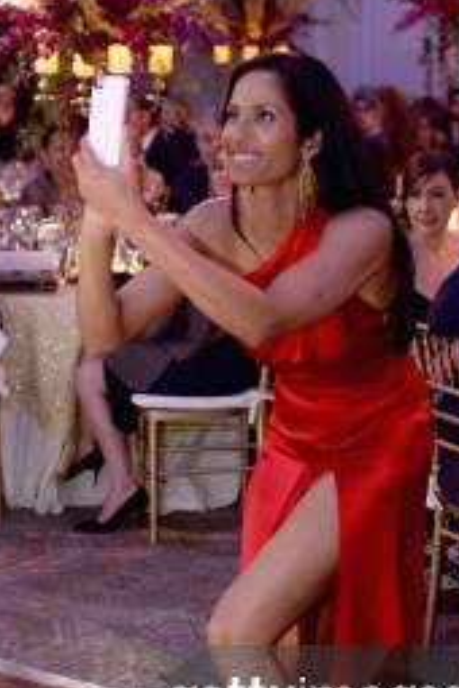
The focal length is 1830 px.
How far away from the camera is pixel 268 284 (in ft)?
9.48

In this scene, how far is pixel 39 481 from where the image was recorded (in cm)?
622

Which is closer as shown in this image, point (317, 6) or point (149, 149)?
point (149, 149)

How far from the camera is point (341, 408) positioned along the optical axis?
3.02 meters

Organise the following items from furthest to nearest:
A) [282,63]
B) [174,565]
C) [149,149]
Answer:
[149,149], [174,565], [282,63]

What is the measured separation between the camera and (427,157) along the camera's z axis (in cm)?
528

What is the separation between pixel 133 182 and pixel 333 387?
57 cm

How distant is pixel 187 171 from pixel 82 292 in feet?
16.4

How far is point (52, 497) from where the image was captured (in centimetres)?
618

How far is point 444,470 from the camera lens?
4.51 m

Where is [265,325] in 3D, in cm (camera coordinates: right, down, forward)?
(6, -3, 276)

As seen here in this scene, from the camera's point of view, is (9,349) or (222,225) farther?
(9,349)

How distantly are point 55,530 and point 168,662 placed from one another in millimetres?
1430

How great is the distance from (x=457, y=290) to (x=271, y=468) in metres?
1.52

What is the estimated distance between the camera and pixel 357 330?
9.75 feet

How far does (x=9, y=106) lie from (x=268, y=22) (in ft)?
7.06

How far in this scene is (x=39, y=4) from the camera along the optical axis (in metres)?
6.42

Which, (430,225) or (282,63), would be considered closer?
(282,63)

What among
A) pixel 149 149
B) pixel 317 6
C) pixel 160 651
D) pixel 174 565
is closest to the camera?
pixel 160 651

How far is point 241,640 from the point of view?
2983 millimetres

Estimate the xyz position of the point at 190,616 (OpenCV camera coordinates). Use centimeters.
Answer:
(-11, 75, 502)

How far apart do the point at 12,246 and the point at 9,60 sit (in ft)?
3.47

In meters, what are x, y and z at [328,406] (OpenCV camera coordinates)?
(0.16, 0.10, 3.02)
